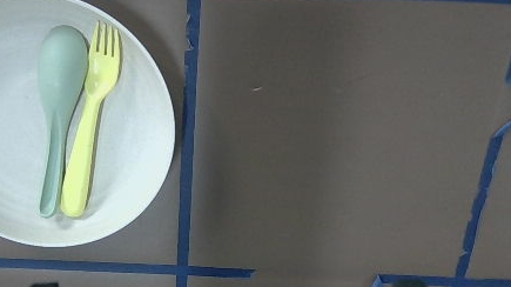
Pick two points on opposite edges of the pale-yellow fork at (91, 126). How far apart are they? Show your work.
Actual span: about 15.4 cm
Edges: (74, 218), (111, 26)
Span in the image = sqrt((111 - 74)^2 + (218 - 26)^2) = 196 px
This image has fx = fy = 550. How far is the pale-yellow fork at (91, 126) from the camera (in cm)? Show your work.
Distance from the camera = focal length * actual span / span in the image = 550 * 15.4 / 196 = 43.2 cm
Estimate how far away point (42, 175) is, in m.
0.445
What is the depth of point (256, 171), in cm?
44.0
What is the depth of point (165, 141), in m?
0.419
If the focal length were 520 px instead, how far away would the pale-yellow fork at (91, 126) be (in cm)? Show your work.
Distance from the camera = focal length * actual span / span in the image = 520 * 15.4 / 196 = 40.9 cm
